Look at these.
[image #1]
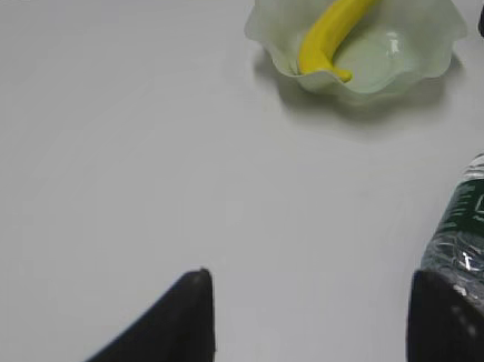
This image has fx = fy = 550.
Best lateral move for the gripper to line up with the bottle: right.
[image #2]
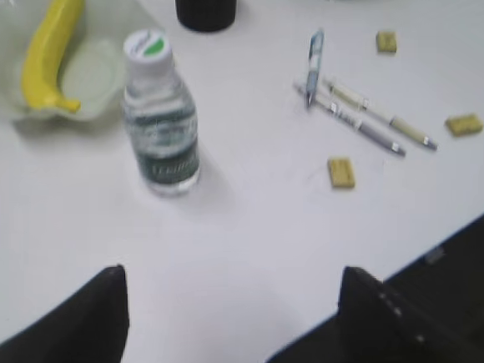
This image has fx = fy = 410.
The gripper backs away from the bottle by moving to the right.
